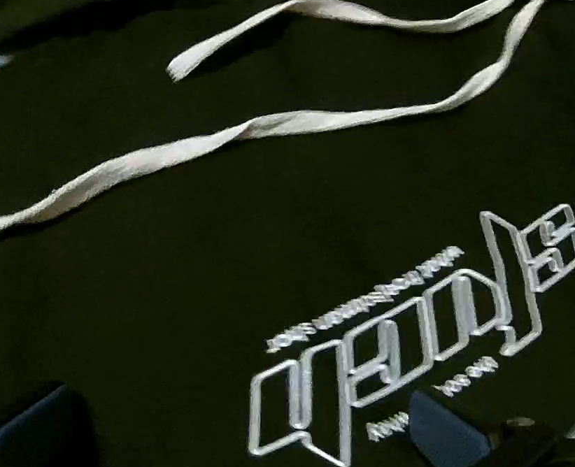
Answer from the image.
What's farther from the viewpoint: the surface at (571, 221) or the surface at (73, 317)? Use a full sentence.
Of the surface at (571, 221) and the surface at (73, 317), the camera is farther from the surface at (571, 221).
The surface at (73, 317) to the surface at (426, 70), how far? Use a full sentence.
A straight line from the surface at (73, 317) to the surface at (426, 70) would be 18.9 cm long.
Along the viewing direction, how far away is the surface at (8, 234)? Use a full sentence.
In this image, the depth of the surface at (8, 234) is roughly 17.2 cm.
Is the surface at (261, 101) further back in the scene than the surface at (510, 392)?
yes
For this image, determine the depth of the surface at (57, 68). Use a full sentence.
Along the camera's viewing axis, the surface at (57, 68) is 22.0 cm out.
Could you estimate how far the surface at (426, 70) is from the camera? Use a full sentence.
From the viewpoint of this photo, the surface at (426, 70) is 23.7 cm away.
Please estimate how far the surface at (261, 101) lies from the surface at (57, 68). Use a full sentence.
The segment joining the surface at (261, 101) and the surface at (57, 68) has a length of 9.8 cm.
